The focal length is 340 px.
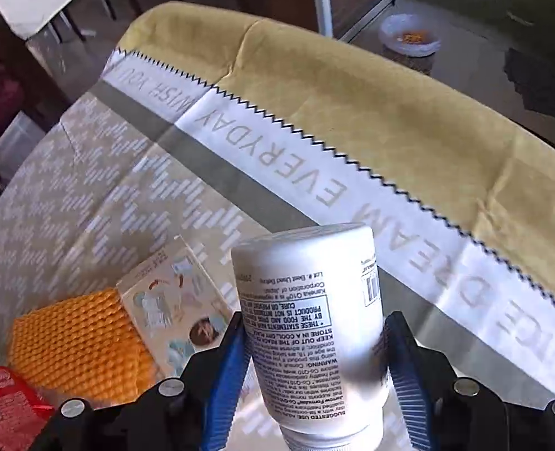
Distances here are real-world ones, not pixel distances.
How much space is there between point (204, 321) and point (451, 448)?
146mm

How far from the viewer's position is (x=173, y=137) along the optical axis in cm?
26.7

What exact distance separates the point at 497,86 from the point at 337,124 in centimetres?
129.0

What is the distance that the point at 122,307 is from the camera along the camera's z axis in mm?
191

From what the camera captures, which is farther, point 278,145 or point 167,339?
point 278,145

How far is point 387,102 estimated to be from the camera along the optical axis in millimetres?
220

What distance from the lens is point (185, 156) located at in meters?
0.254

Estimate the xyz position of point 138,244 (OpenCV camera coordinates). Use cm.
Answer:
(-9.9, 1.2, 23.0)

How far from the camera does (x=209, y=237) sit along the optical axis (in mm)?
220

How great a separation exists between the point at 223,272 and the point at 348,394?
0.127 m

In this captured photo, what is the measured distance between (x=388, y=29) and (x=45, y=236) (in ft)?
4.161

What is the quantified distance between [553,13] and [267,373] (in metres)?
1.617

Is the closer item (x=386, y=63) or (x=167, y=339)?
(x=167, y=339)

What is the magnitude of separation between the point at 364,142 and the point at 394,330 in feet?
0.501

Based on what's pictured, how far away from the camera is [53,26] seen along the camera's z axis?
2005 mm

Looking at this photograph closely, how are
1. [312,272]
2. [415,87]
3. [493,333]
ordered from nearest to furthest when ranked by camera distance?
[312,272], [493,333], [415,87]

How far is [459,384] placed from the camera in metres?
0.070

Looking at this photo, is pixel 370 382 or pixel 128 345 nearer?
pixel 370 382

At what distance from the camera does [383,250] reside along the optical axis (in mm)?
192

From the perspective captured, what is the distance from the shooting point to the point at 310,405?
0.095 meters

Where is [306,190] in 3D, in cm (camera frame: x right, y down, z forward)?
(1.9, -2.2, 22.0)

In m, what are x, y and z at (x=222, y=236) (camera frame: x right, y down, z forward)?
(-0.035, 0.007, 0.218)

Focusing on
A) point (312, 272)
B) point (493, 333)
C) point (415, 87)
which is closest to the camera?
point (312, 272)
